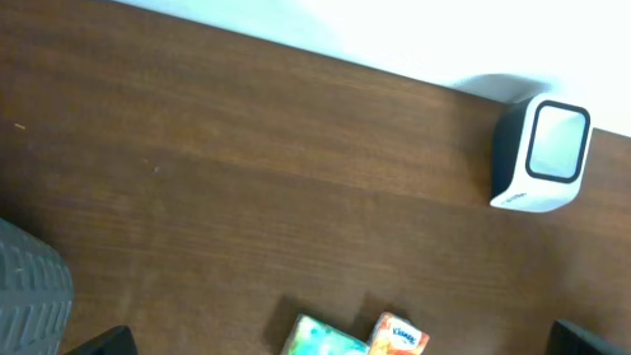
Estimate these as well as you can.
The orange tissue pack is on the left or the right of the end effector? Right, no doubt.
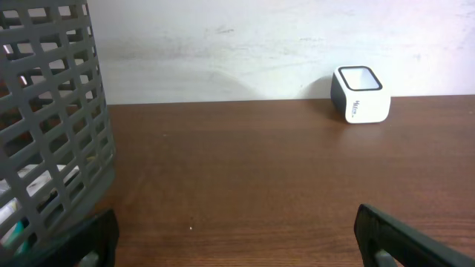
The grey bin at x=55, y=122 is on the left or the right of the end effector? Left, no doubt.
